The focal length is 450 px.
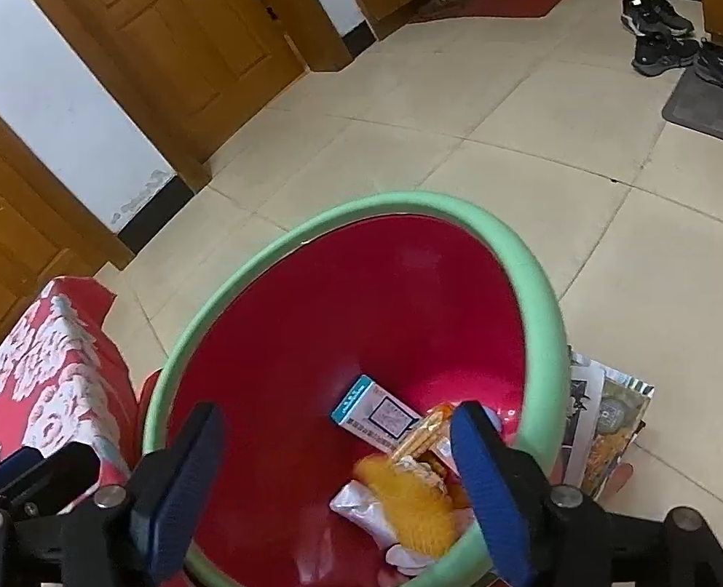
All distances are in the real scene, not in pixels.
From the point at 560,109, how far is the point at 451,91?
42.6cm

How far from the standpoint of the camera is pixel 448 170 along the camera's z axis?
3.711ft

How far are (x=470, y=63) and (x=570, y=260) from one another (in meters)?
1.005

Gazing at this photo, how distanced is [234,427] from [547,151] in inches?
39.42

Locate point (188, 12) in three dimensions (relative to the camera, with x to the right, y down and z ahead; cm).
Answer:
(-75.5, -126.9, 161.2)

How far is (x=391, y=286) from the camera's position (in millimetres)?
323

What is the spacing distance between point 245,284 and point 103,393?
137mm

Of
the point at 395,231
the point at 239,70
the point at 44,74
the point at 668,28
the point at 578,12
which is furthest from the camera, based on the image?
the point at 239,70

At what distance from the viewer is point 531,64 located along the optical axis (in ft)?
4.214

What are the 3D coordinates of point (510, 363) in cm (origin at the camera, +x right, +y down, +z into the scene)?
(12.4, 5.7, 35.4)

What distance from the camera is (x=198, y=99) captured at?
5.932 ft

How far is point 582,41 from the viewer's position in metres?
1.255

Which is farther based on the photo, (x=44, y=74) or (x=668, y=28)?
(x=44, y=74)

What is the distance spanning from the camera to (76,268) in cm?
171.0

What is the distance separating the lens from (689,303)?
0.627 meters

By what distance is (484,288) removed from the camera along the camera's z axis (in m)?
0.270

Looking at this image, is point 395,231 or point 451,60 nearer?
point 395,231

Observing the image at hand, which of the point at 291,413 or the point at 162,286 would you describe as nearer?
the point at 291,413

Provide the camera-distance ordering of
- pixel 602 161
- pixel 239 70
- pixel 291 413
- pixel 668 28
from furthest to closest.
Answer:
pixel 239 70 > pixel 668 28 > pixel 602 161 > pixel 291 413

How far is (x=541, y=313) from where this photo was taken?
0.165m

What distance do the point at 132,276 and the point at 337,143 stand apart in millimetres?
929

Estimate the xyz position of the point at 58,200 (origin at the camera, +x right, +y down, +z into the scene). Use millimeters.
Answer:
(-1141, -358, 1388)

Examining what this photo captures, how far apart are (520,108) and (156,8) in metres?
1.548
